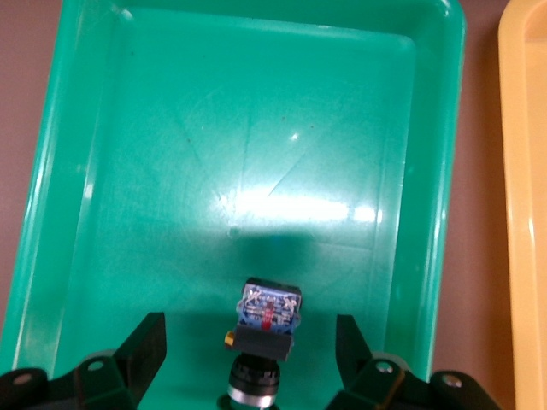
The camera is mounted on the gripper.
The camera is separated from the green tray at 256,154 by 22cm.
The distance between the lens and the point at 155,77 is 23cm.
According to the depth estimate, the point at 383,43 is 23cm from the camera.
